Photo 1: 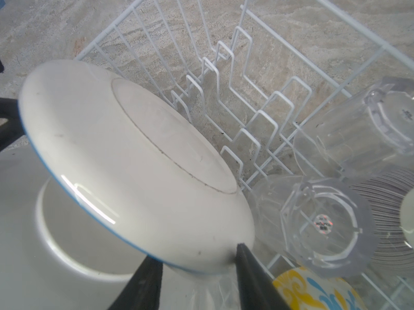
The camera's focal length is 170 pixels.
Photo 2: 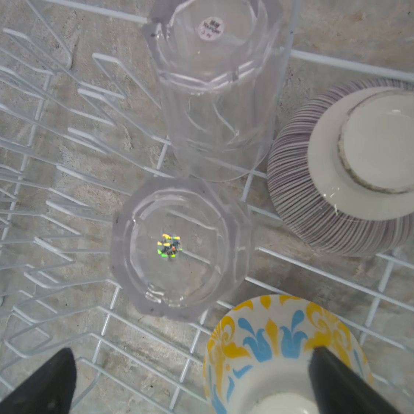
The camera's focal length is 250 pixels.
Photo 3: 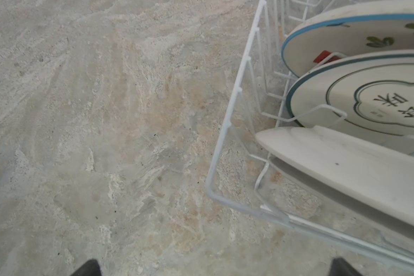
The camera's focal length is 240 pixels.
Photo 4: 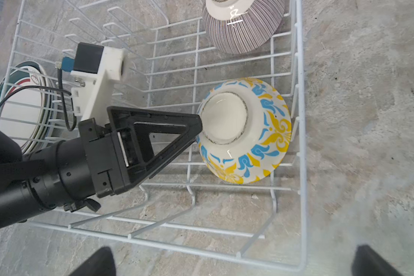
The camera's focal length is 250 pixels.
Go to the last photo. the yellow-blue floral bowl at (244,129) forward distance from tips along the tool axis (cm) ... 15
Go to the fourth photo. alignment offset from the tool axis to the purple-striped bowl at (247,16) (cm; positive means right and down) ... (2, -5)
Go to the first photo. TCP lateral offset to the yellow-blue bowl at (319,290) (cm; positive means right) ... 12
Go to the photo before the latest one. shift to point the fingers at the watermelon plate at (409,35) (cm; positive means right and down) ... (13, -7)
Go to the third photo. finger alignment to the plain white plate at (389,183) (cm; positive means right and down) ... (9, -1)
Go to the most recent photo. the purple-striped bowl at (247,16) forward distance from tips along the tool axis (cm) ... 25
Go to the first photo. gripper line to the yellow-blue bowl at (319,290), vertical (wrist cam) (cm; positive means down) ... 11
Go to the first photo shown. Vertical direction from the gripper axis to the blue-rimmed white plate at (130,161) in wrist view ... up
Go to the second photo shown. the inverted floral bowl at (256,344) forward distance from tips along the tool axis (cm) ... 4
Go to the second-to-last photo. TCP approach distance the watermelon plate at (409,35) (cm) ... 11
